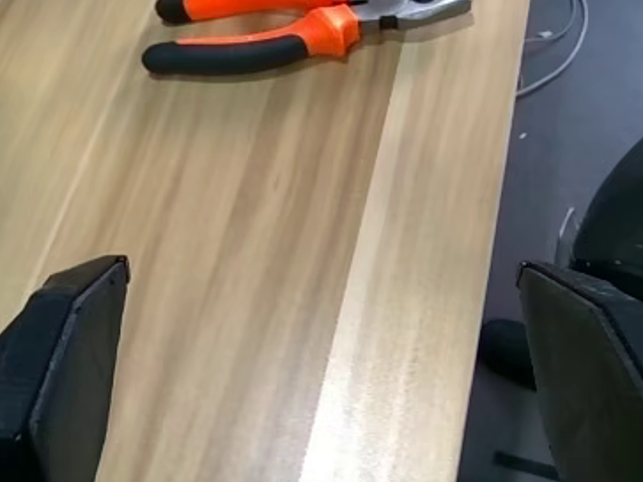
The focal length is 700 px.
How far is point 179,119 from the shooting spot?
32.6 centimetres

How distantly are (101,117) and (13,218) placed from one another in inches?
2.51

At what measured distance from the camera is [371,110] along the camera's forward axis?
31.4 centimetres

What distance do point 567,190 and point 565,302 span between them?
2.791 feet

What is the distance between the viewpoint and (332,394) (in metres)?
0.26

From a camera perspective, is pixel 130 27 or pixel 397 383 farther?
pixel 130 27

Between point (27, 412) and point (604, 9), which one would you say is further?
point (604, 9)

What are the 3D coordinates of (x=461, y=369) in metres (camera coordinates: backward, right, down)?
(-0.257, 0.050, 0.046)

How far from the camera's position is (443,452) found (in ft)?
0.80

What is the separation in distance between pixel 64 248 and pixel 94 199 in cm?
2.7

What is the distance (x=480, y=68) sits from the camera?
0.32 metres

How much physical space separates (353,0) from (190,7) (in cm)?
8.1

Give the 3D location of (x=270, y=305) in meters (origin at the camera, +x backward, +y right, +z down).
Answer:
(-0.278, -0.021, 0.026)

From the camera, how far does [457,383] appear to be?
25.5 cm

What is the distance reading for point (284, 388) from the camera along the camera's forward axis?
0.860ft

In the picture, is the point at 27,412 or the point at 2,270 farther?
the point at 2,270

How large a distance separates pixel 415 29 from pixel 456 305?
0.14m

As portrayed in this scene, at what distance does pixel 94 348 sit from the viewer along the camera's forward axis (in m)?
0.11

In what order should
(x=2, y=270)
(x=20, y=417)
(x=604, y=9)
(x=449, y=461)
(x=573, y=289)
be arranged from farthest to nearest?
1. (x=604, y=9)
2. (x=2, y=270)
3. (x=449, y=461)
4. (x=573, y=289)
5. (x=20, y=417)

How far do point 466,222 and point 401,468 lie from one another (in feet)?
0.33

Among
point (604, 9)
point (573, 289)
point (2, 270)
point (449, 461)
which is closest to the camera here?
point (573, 289)

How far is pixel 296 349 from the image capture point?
10.58 inches

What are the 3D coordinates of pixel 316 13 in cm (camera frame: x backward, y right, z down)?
(-31.9, -0.3, -10.4)
